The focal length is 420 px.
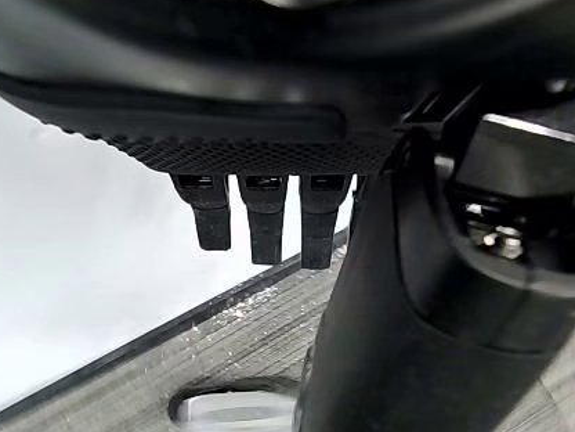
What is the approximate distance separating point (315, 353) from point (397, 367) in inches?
0.97

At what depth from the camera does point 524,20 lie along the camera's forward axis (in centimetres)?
4.8

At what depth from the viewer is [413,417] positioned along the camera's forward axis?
76mm

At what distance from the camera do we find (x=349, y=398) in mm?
82

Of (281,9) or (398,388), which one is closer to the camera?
(281,9)

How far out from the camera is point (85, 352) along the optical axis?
1.676ft

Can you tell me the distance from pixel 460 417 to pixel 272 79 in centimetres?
6.5

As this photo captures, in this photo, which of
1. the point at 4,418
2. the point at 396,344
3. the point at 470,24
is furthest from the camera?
the point at 4,418

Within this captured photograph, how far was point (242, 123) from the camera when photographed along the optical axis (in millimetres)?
62

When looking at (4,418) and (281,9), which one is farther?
(4,418)

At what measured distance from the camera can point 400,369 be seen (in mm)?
72

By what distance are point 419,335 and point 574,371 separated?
26.62 inches

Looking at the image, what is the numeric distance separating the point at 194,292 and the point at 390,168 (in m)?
0.494

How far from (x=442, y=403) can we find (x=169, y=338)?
1.722 feet

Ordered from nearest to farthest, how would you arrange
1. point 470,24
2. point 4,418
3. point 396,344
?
1. point 470,24
2. point 396,344
3. point 4,418

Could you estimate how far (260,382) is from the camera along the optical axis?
545 millimetres

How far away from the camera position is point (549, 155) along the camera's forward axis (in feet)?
0.182

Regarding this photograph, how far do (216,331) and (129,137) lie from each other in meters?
0.519

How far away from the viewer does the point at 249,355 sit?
1.810 feet

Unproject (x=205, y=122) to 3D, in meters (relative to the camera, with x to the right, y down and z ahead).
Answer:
(-0.012, -0.013, 0.063)

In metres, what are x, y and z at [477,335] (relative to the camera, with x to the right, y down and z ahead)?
(0.029, 0.018, 0.062)

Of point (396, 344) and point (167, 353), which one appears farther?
point (167, 353)

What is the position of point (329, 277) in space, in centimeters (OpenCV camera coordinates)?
(5.9, 8.8, 58.3)
